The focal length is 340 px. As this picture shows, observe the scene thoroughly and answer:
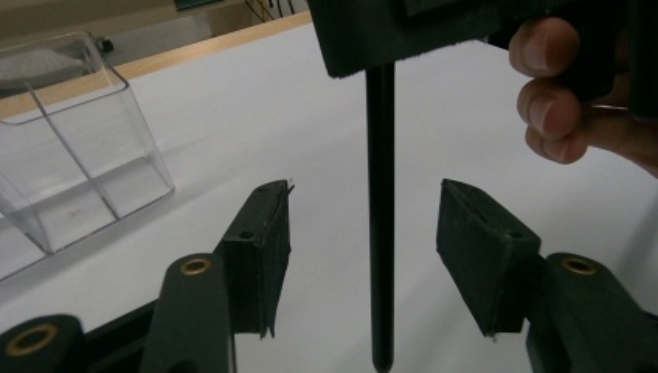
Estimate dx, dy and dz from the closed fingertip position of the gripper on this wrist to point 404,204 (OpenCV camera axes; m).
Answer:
(0.044, 0.006, 0.129)

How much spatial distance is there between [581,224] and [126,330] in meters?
0.265

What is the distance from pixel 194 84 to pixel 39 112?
0.177 meters

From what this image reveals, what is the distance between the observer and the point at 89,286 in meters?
0.197

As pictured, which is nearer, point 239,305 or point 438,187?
point 239,305

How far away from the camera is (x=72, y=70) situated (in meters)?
0.212

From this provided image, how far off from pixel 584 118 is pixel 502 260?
0.089 m

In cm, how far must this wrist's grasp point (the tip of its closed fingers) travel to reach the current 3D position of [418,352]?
10.3

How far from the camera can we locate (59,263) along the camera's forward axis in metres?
0.208

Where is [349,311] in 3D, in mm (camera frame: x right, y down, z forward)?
(11, 69, 186)

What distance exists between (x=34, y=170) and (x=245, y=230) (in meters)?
0.174

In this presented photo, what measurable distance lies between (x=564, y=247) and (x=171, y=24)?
8.202ft

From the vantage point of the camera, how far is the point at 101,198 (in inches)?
8.36

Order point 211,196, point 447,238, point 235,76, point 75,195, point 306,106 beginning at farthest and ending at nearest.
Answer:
point 235,76
point 306,106
point 211,196
point 75,195
point 447,238

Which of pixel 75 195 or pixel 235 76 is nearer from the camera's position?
pixel 75 195

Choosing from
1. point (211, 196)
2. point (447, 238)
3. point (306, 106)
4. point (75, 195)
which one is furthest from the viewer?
point (306, 106)

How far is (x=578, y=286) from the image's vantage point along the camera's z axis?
6.0 centimetres

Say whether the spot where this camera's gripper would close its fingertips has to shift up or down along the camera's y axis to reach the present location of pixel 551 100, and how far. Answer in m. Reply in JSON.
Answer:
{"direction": "up", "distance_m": 0.035}

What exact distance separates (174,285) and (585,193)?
0.934 feet

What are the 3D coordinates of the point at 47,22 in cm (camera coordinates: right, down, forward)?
(-91.9, -53.3, 109.0)

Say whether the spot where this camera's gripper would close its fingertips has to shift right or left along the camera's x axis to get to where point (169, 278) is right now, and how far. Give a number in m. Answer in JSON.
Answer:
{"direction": "left", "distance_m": 0.040}

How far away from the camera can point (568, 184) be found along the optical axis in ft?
0.831

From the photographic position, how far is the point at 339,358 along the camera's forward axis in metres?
0.169

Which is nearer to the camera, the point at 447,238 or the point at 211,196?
the point at 447,238

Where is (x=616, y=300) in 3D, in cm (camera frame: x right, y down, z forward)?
(4.9, 1.9, 5.7)

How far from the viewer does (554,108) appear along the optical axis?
0.108 m

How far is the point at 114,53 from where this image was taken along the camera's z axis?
1.836m
